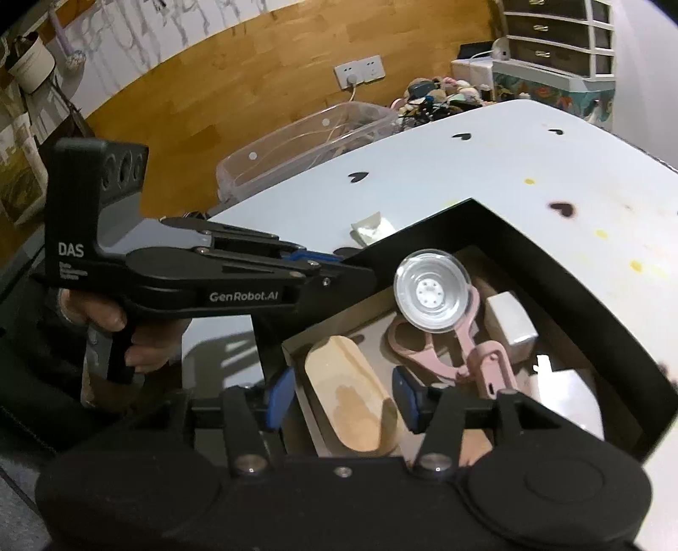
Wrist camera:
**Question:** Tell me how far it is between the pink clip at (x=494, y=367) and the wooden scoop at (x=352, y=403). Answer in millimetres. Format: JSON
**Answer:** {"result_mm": 85}

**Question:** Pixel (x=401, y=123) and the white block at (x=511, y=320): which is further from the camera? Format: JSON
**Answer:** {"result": "pixel (x=401, y=123)"}

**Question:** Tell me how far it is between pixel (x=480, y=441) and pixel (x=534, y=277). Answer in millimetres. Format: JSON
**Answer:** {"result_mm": 107}

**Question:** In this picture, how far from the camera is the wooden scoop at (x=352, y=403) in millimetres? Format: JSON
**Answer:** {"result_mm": 181}

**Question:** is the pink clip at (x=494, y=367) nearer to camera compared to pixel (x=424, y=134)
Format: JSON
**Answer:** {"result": true}

